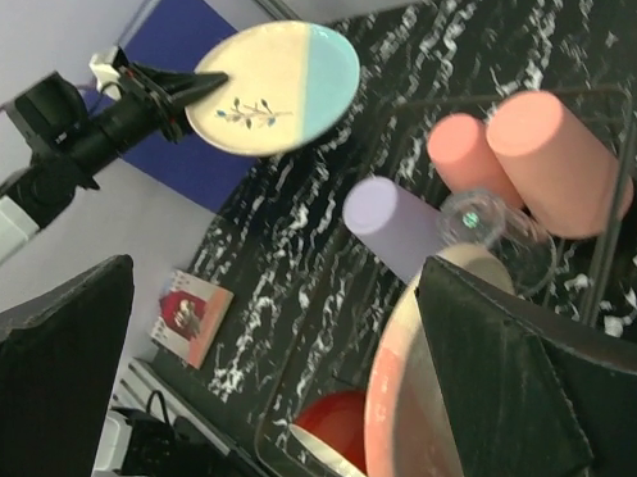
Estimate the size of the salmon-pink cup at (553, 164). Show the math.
Actual size ≈ 13.7 cm
Edge pixels: (499, 108), (606, 220)
Size in pixels = √((606 - 499)² + (220 - 108)²) = 155 px
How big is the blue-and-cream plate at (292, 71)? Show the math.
Actual size ≈ 20.3 cm
Edge pixels: (193, 128), (353, 47)
Size in pixels = √((353 - 193)² + (128 - 47)²) = 179 px
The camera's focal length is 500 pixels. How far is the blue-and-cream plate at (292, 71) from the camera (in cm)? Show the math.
Distance = focal length · actual size / size in pixels = 500 · 20.3 / 179 = 56.7 cm
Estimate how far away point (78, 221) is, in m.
0.832
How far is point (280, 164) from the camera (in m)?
0.883
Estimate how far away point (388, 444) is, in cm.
31.3
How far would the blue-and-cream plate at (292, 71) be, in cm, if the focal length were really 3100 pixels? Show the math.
Distance = focal length · actual size / size in pixels = 3100 · 20.3 / 179 = 351.6 cm
